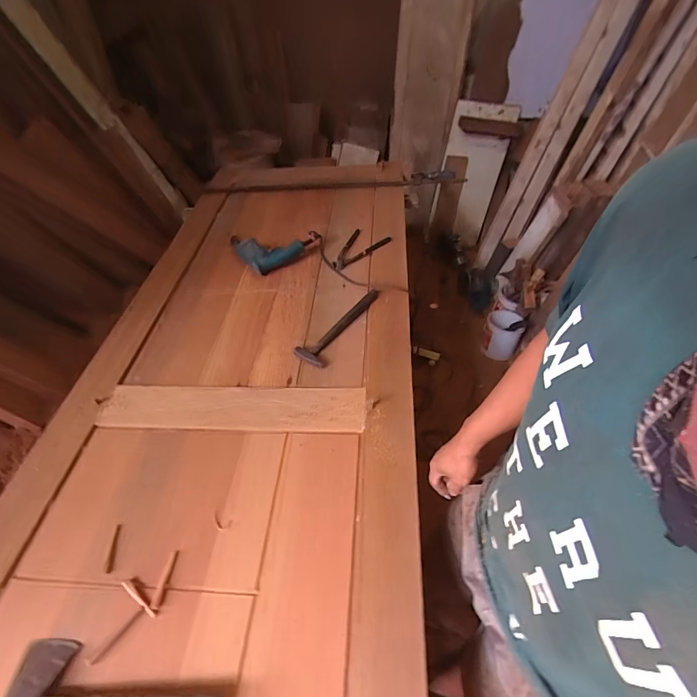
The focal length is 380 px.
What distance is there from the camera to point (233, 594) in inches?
24.35

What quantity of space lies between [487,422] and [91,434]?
2.730ft

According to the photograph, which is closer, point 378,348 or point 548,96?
point 378,348

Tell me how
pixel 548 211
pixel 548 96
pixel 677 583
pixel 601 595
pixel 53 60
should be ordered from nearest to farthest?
pixel 677 583 → pixel 601 595 → pixel 53 60 → pixel 548 211 → pixel 548 96

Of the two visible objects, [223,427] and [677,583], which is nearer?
[677,583]

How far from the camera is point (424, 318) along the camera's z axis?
2.111 m

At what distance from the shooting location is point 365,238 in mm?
1225

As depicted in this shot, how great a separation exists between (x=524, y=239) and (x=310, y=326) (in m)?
1.520

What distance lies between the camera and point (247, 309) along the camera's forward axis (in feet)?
3.518

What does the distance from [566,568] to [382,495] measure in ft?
1.436

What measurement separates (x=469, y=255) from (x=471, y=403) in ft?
3.341

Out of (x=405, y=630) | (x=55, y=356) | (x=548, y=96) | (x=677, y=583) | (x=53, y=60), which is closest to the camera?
(x=677, y=583)

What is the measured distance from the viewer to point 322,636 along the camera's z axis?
57.7cm

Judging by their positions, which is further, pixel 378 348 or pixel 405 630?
pixel 378 348

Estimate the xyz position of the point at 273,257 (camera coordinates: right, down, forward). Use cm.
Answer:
(-22.9, -27.8, 114.8)

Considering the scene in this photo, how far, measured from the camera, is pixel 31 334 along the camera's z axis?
3.787 ft

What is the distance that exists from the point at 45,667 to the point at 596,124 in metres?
2.578

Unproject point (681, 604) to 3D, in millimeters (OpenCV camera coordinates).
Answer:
(171, 131, 193)

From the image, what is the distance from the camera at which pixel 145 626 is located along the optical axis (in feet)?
1.961

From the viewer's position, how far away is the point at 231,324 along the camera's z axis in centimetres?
104.4

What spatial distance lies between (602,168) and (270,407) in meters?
2.081

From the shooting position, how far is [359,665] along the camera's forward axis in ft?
1.743

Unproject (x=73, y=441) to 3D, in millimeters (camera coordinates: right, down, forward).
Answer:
(-610, 207, 839)
